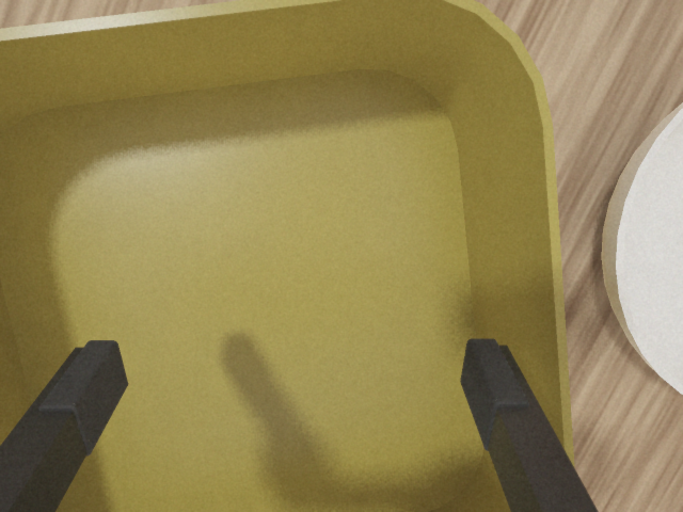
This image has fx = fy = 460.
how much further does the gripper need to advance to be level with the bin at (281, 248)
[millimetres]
77 millimetres
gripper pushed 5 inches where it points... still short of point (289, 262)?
no
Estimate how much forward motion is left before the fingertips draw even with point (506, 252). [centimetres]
3.8 centimetres
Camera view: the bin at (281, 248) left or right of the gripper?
left
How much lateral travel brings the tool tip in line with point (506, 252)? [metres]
right by 0.077 metres
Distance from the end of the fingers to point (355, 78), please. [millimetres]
128 millimetres
